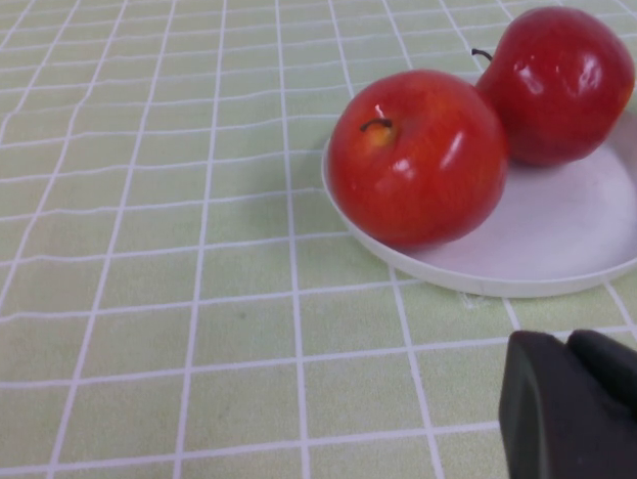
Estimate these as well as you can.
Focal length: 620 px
Going by depth from the camera, is the spot at pixel <355, 13> the nearer one relative to the spot at pixel <419, 436>?
No
Estimate the camera's range to the spot at pixel <334, 37>.
51.8 cm.
Assess if the spot at pixel <546, 432> is at a larger distance from the camera than the spot at pixel <117, 202>.
No
What's the distance from my viewpoint to the spot at pixel <304, 226>?
The depth is 33.8 cm.
If you measured straight from the spot at pixel <334, 37> to the spot at pixel <419, 436> with a ruler, what would you get?
37.2 cm or so.
